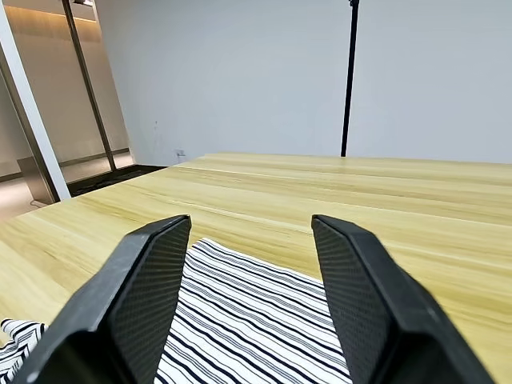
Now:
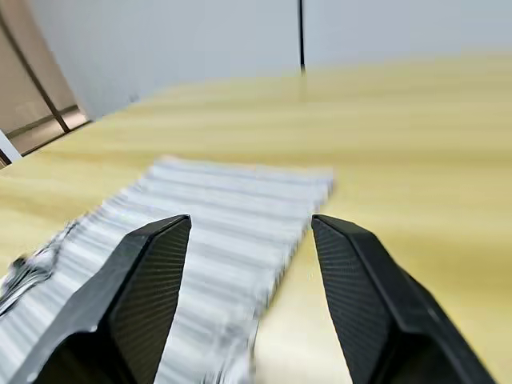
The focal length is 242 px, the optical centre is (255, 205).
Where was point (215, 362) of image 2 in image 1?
out of view
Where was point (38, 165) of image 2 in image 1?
[75, 209]
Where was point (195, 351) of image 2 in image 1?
out of view
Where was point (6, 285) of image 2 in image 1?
out of view
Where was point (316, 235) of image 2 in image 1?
on the gripper
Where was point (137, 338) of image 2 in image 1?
on the gripper
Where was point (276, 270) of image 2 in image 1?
out of view
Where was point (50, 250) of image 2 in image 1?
hidden
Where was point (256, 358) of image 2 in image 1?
out of view
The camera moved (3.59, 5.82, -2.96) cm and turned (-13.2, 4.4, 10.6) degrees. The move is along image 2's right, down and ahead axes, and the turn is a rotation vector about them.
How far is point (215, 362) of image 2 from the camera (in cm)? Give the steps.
Match in image 1: out of view, so can't triangulate
Depth ≈ 15.8 cm
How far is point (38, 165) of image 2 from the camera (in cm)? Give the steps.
Match in image 1: (75, 209)
Lens distortion: small
With the camera's turn undone = (75, 209) rotated by (13.2, -4.4, -10.6) degrees = (42, 189)
Disparity in y = 189 - 165 = 24 px
Pixels from centre = 189 - 205 = -16 px
Depth = (focal length * move down - pixels from centre * move ahead) / disparity = (242 * 5.82 - (-16) * (-2.96)) / 24 = (1408.44 - 47.36) / 24 = 1361.08 / 24 = 56.7 cm
